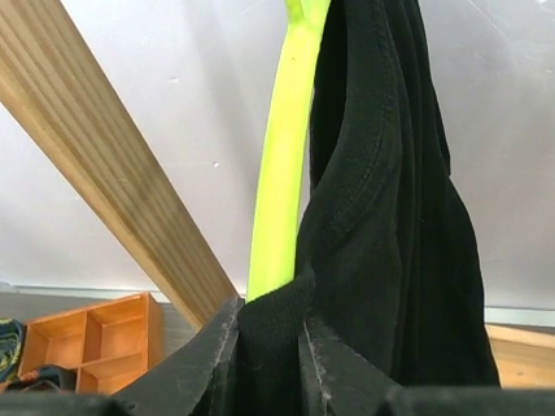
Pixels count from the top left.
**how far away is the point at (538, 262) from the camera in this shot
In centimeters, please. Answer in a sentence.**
The camera sees the point at (538, 262) at a depth of 54.6 centimeters.

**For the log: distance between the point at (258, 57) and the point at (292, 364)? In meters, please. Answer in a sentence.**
A straight line from the point at (258, 57) to the point at (292, 364) would be 0.348 meters long.

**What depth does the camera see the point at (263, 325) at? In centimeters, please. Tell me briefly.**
The point at (263, 325) sits 11.3 centimeters from the camera.

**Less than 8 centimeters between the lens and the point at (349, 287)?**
no

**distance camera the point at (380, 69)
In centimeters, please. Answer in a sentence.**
The estimated depth of the point at (380, 69) from the camera is 18.6 centimeters.

